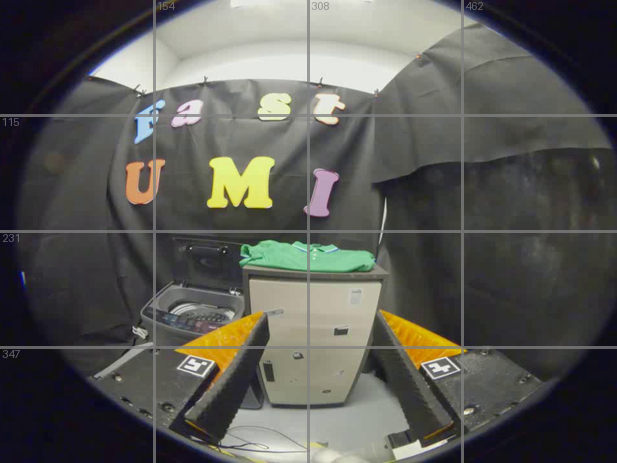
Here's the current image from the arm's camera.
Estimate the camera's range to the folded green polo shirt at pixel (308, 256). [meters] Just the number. 0.590
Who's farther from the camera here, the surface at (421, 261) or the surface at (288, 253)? surface at (421, 261)
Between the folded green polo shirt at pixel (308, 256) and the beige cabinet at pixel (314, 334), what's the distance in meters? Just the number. 0.267
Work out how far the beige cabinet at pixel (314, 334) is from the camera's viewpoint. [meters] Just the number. 0.533
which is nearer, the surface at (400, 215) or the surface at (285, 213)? surface at (400, 215)
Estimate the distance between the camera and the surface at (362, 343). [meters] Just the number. 0.564
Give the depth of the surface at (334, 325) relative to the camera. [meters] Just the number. 0.535
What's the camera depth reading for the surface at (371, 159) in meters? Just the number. 1.067
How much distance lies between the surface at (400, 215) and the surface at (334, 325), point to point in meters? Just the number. 0.676
